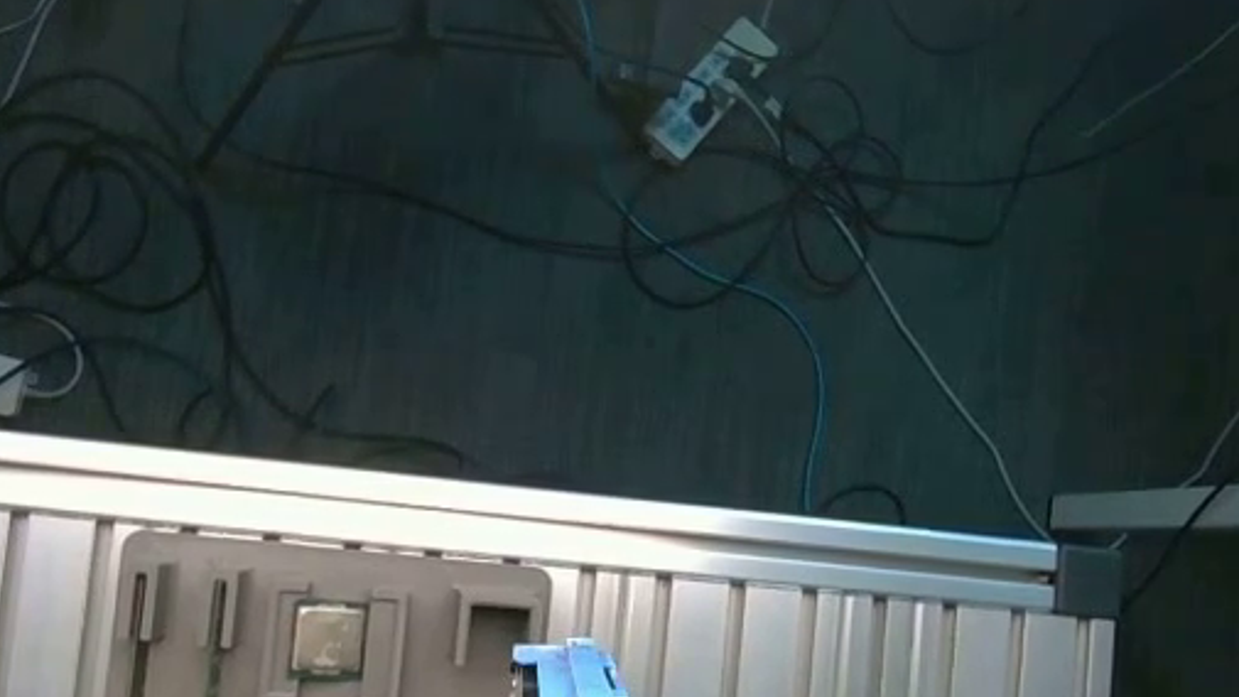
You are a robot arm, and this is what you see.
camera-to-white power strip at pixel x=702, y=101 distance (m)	1.383
